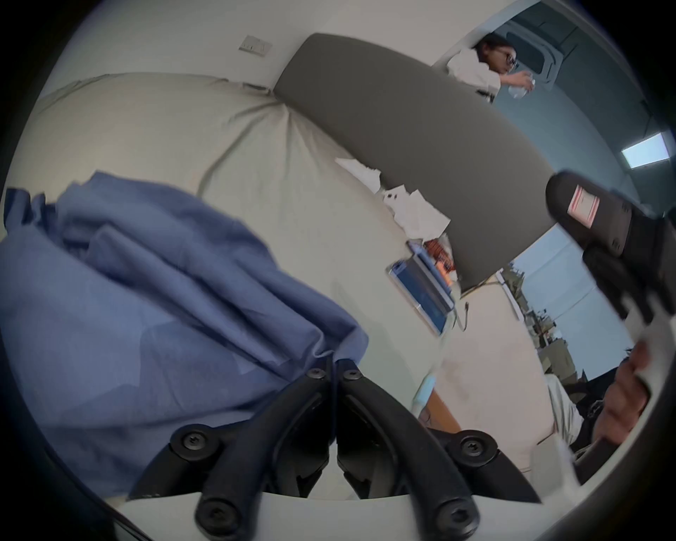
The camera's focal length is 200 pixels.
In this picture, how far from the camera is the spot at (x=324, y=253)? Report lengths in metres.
Looks like 0.27 m.
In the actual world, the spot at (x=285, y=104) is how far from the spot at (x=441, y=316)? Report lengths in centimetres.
About 113 cm apart.
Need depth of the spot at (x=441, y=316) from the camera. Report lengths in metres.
That's 0.35 m.
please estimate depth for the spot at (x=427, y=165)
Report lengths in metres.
I'd estimate 0.54 m.
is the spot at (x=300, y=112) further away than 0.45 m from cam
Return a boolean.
true
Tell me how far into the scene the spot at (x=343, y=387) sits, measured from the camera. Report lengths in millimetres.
Close to 77 mm.
